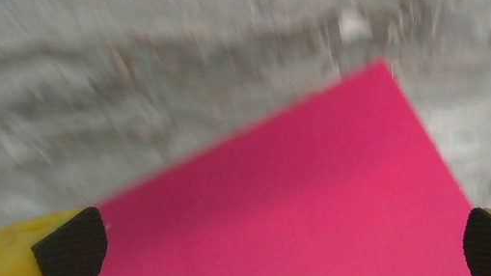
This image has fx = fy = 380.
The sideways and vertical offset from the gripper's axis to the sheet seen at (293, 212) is 0.6 centimetres to the right and 7.3 centimetres down.
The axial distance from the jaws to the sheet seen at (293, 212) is 8.2 centimetres.
